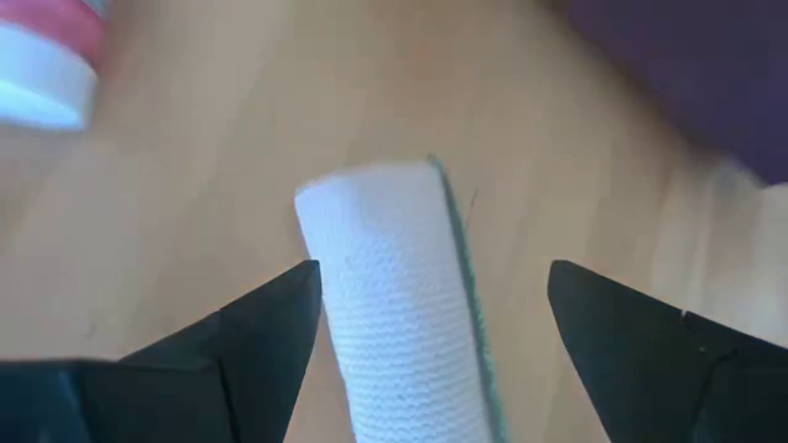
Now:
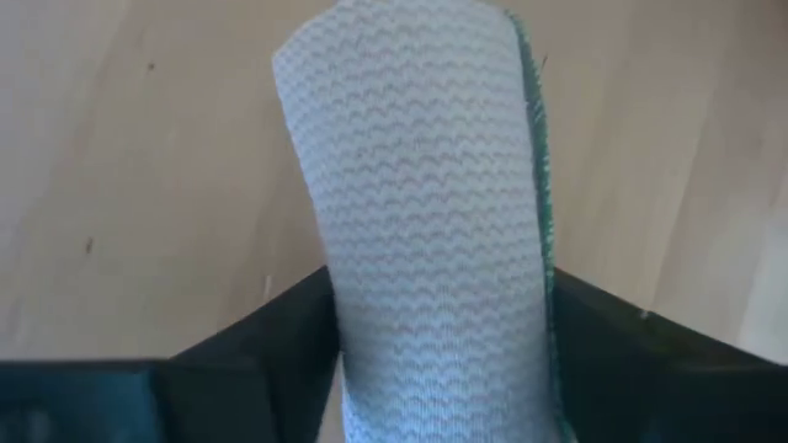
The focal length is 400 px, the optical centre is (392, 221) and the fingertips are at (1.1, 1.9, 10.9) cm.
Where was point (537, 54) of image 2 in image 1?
[465, 190]
